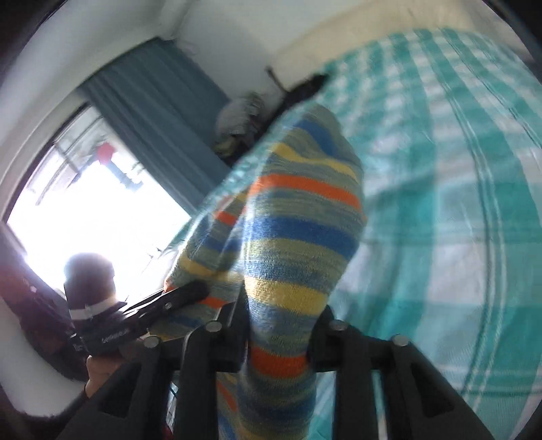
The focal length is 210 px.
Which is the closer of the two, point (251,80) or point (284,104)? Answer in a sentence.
Comparing point (251,80) and point (284,104), the smaller distance from the camera belongs to point (284,104).
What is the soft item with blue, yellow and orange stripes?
It is a striped piece of cloth or clothing, bunched up as it hangs.
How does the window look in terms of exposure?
The window is overexposed, with much of it washed out to white.
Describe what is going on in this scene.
A dark gripper is at a bunched-up piece of fabric in a bedroom. Behind it are a bed with a checked cover and a bright window, and the whole view is tilted.
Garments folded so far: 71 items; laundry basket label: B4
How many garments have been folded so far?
71 items
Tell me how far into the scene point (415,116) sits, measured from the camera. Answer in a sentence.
The camera is separated from point (415,116) by 1.3ft.
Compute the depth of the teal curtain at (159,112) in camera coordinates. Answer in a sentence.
Relative to the camera, the teal curtain at (159,112) sits at a depth of 4.9ft.
